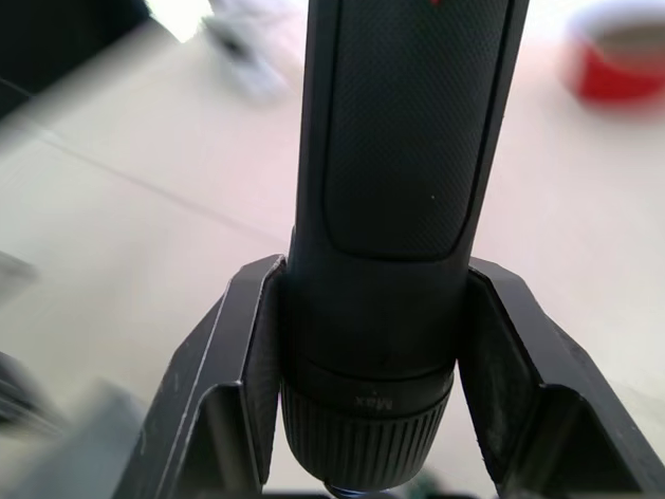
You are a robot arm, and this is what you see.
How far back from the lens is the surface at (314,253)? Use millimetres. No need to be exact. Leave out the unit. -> 73
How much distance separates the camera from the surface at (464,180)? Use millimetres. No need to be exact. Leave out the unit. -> 67
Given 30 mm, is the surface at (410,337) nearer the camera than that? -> no
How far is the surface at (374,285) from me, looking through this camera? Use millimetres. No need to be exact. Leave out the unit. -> 72
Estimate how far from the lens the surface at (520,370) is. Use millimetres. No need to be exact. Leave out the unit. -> 61
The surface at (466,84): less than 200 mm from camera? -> yes
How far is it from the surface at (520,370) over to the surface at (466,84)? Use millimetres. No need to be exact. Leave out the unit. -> 43
